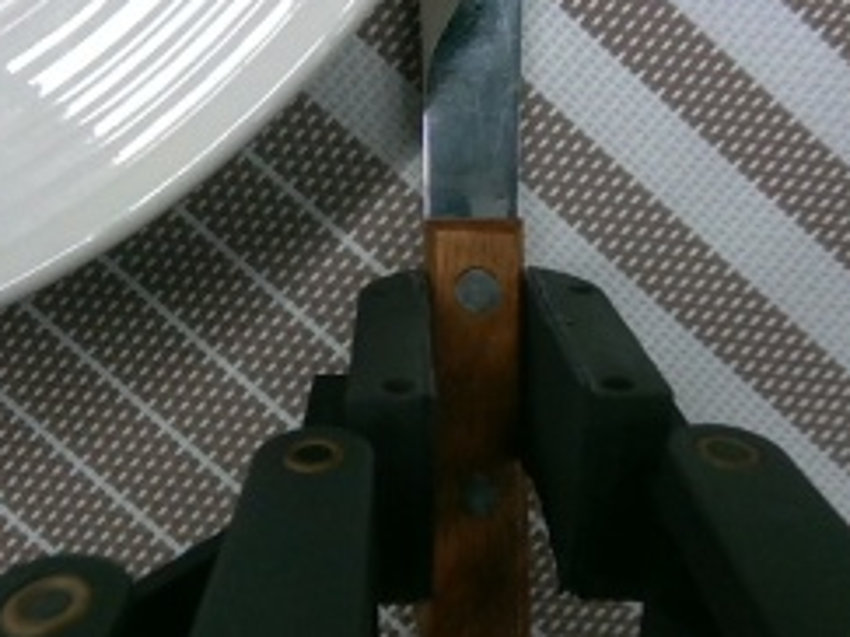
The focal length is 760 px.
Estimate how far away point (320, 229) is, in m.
0.113
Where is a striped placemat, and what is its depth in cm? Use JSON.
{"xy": [837, 117], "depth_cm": 11.2}
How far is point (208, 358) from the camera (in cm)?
11.4
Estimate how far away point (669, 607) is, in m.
0.071
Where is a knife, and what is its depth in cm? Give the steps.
Pixel: (477, 610)
Opposite edges: (431, 280), (519, 280)
Size in the image = 519 − 431 = 88 px
True size ≈ 1.1 cm
Depth = focal length × true size ÷ size in the image = 760 × 1.1 ÷ 88 = 9.5 cm
